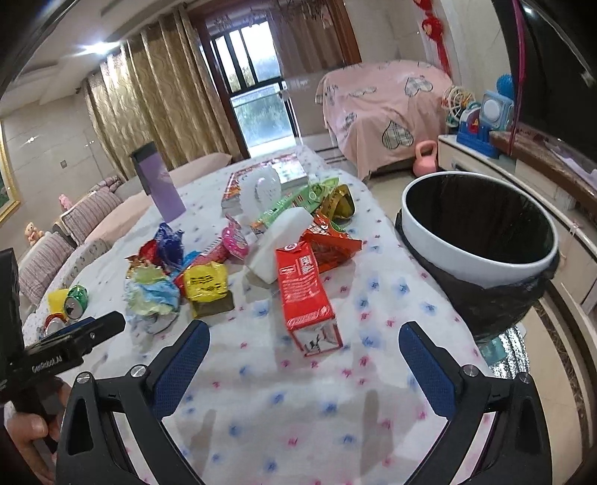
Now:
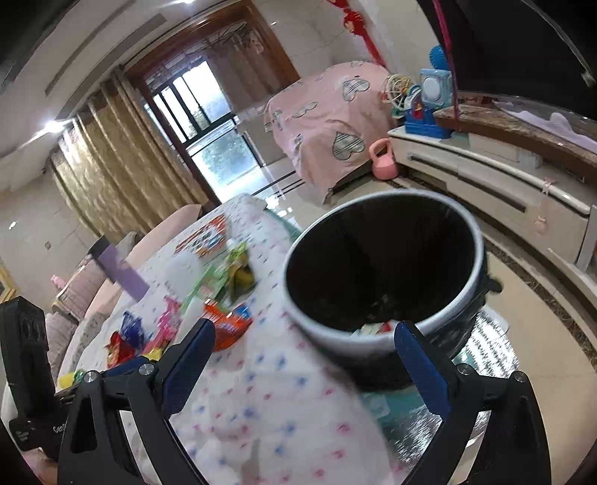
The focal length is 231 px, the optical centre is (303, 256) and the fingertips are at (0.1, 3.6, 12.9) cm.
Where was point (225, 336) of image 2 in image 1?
[335, 254]
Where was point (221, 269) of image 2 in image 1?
[313, 194]
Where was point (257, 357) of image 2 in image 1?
[371, 282]
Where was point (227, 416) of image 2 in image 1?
[340, 344]
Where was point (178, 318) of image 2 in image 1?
[249, 234]
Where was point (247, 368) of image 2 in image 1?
[360, 292]
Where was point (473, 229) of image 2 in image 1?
[551, 224]
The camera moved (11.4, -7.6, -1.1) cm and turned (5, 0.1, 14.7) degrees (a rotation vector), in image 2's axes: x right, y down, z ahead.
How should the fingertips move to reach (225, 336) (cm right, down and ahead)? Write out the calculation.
Same point in image 1: (335, 254)
Lens distortion: small
Corrected for the turn = (335, 254) rotated by (-5, -0.1, -14.7) degrees = (336, 266)
Disparity in x = 336 − 225 = 111 px
Pixels from centre = 336 − 303 = 33 px
Depth = (focal length × move right − pixels from centre × move ahead) / disparity = (231 × 11.4 − 33 × (-1.1)) / 111 = (2633.4 − (-36.3)) / 111 = 2669.7 / 111 = 24.1 cm
Right of the camera ≈ -8.9 cm
Down from the camera ≈ 9.1 cm
Offset = (right, down, depth) − fingertips = (-8.9, 9.1, 24.1) − (0.1, 3.6, 12.9) = (-9.0, 5.5, 11.2) cm
Would closing now pinch that exact spot? no
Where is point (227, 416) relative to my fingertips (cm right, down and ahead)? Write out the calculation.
Same point in image 1: (340, 344)
Lens distortion: too large to triangulate
Estimated depth ≈ 16.9 cm
Right of the camera ≈ -7.2 cm
Down from the camera ≈ 15.1 cm
Offset = (right, down, depth) − fingertips = (-7.2, 15.1, 16.9) − (0.1, 3.6, 12.9) = (-7.3, 11.5, 4.0) cm
Would closing now pinch that exact spot? no
